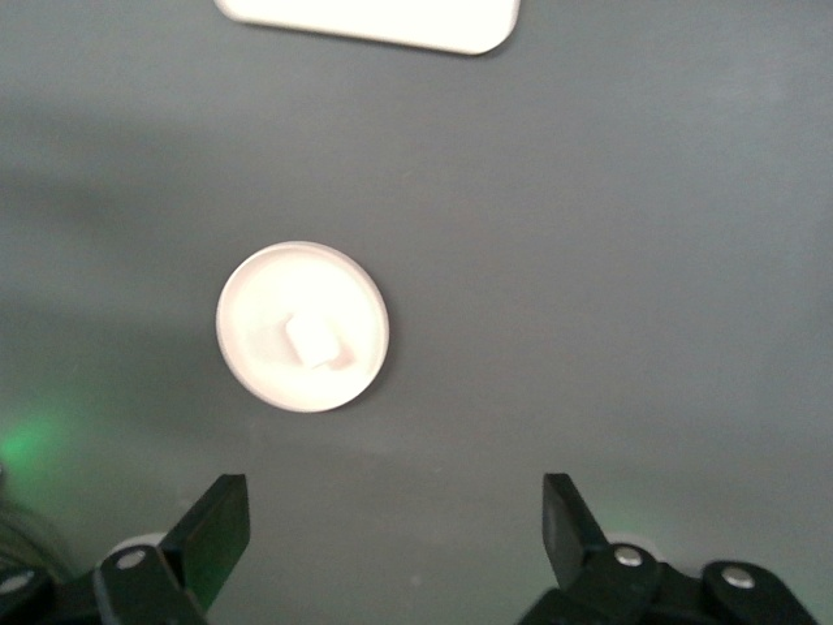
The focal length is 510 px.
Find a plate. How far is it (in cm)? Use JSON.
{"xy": [260, 314], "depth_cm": 59.5}
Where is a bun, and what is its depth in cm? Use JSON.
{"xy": [314, 341], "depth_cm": 57.0}
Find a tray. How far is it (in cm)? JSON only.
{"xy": [378, 20], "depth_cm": 51.0}
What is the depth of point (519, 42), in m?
0.51
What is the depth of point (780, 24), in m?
0.48
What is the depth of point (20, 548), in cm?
71.9
